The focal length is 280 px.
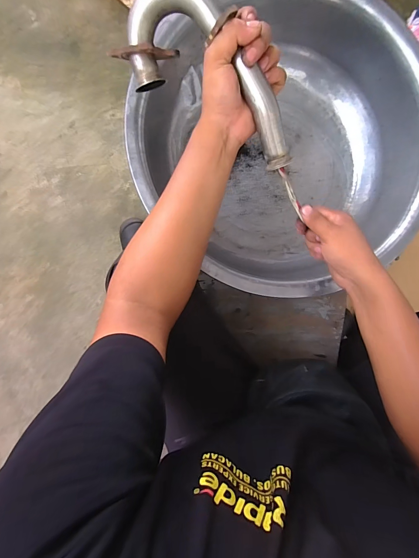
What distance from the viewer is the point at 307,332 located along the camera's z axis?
0.605 m

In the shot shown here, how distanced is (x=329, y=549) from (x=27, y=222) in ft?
3.357

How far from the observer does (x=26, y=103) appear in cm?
86.8

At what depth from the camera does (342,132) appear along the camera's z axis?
57.2 cm

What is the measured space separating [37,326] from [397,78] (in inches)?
43.38

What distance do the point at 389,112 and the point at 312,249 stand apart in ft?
1.096

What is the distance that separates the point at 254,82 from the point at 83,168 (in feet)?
2.463

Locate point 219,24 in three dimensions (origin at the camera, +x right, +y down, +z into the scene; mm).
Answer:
(11, -254, 275)

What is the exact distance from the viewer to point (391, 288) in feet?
1.088

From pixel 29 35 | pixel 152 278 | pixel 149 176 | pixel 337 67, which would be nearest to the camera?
pixel 152 278

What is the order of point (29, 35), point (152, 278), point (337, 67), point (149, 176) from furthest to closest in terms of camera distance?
point (29, 35) > point (337, 67) > point (149, 176) > point (152, 278)

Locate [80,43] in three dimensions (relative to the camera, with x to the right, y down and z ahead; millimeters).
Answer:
(-400, -739, 886)

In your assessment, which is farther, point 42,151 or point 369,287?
point 42,151

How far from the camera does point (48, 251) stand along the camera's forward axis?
892mm

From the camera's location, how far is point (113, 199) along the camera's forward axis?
0.918 metres

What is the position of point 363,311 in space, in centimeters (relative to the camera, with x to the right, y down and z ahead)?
(20.3, 4.2, 36.0)

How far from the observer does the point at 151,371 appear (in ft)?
0.824

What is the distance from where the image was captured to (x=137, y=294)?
12.14 inches

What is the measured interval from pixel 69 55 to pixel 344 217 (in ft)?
3.306

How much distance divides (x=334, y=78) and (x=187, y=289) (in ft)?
1.708

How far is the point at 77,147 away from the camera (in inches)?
35.02

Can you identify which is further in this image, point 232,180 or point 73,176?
point 73,176
